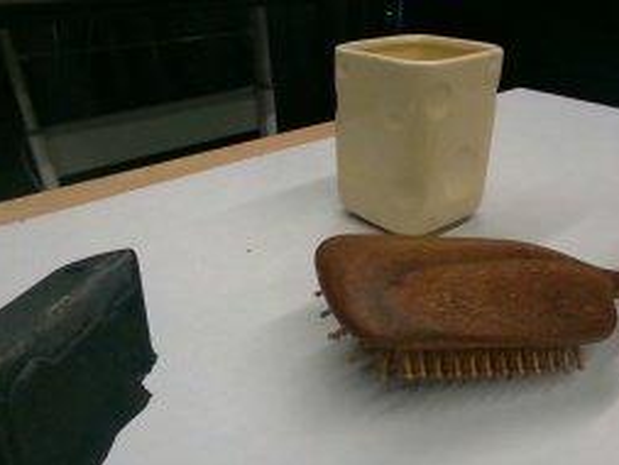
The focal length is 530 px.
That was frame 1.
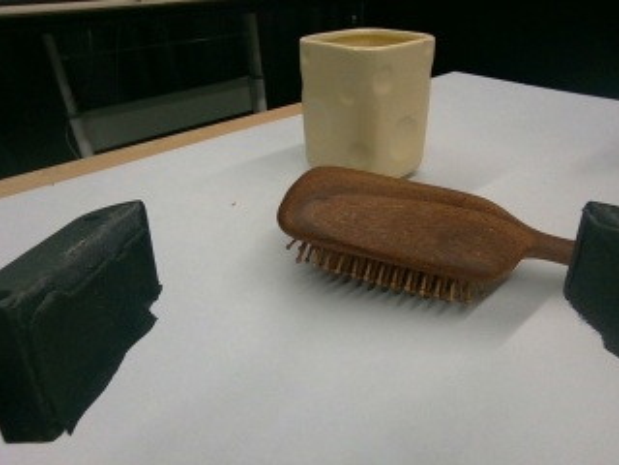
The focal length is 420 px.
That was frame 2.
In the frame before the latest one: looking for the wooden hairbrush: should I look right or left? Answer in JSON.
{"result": "right"}
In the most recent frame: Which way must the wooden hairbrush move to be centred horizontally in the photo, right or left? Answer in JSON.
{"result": "left"}
